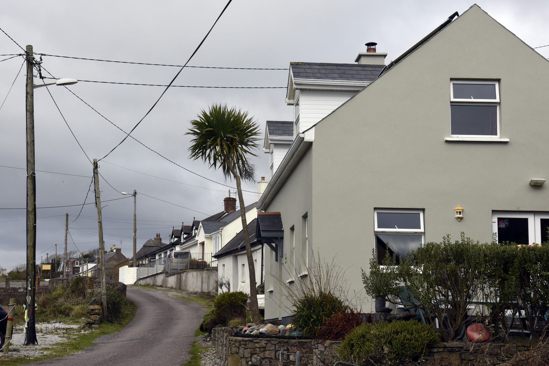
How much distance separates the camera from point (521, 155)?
11.3 metres

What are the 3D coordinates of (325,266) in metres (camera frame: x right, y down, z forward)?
(0.99, 1.61, 10.77)

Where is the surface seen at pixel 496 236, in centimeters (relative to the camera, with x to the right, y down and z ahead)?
(405, 99, 1026)

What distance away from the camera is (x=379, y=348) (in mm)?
7547

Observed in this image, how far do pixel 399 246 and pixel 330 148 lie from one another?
238cm

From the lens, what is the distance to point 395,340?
24.7 ft

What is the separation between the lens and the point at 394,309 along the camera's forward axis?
10352 mm

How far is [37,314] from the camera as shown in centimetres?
2511

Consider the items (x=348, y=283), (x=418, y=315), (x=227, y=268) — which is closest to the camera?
(x=418, y=315)

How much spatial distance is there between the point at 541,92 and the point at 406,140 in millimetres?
2985

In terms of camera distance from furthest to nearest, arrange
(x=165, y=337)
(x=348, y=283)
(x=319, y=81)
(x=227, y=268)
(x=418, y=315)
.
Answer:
1. (x=227, y=268)
2. (x=165, y=337)
3. (x=319, y=81)
4. (x=348, y=283)
5. (x=418, y=315)

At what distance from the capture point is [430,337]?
7.62 m

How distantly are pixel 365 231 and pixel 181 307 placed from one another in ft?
67.2

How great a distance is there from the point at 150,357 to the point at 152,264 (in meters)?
44.2

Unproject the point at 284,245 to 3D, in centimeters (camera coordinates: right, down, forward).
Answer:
(28, 171, 1540)

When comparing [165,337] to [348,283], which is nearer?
[348,283]

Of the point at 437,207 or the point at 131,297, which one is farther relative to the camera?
the point at 131,297

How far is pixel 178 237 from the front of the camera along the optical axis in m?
67.4

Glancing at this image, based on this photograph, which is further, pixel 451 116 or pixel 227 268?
pixel 227 268

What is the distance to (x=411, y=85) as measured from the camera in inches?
454

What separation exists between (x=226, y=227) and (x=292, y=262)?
95.0 feet

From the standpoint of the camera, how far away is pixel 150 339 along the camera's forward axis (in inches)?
723

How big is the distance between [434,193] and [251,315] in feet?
26.1
